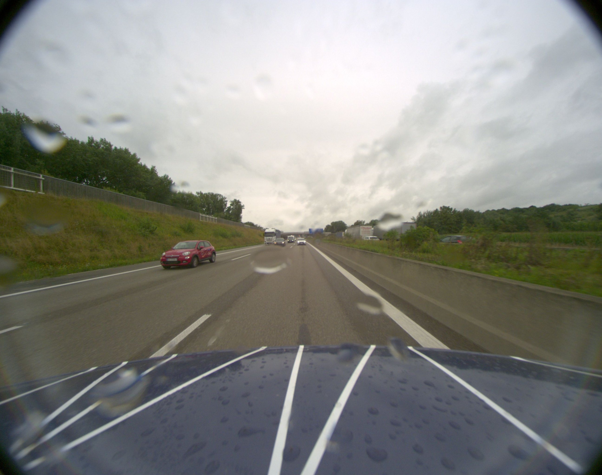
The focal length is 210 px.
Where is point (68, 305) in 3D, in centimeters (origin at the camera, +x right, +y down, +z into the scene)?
(-651, 183, 588)

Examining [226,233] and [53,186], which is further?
[226,233]

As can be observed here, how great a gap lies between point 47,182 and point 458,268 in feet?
110

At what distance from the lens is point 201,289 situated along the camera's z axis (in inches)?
285

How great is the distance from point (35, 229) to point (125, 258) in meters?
5.57

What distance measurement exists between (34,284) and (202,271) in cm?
664

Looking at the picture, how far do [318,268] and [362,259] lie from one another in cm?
297

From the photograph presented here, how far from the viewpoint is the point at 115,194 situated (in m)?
28.6

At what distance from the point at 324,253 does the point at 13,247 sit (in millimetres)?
21033

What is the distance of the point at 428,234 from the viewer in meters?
8.31

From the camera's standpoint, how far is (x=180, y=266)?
11.5 metres

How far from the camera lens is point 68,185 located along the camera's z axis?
22.9 meters

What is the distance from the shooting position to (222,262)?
610 inches

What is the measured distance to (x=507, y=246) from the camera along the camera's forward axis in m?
4.64

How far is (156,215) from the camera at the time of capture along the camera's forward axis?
110ft

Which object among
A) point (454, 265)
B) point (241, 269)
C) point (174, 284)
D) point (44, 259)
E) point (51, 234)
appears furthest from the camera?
point (51, 234)

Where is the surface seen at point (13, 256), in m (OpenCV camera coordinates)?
(-16.76, 0.98, 12.26)

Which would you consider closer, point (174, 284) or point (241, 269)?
point (174, 284)

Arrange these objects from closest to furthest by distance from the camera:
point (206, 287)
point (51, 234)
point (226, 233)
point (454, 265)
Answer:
point (454, 265)
point (206, 287)
point (51, 234)
point (226, 233)

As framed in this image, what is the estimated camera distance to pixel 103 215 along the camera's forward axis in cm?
2360

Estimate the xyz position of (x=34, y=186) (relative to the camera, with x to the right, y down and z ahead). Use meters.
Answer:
(-25.16, -5.03, 19.86)

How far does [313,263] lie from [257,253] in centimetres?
1139

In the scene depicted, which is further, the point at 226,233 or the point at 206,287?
the point at 226,233
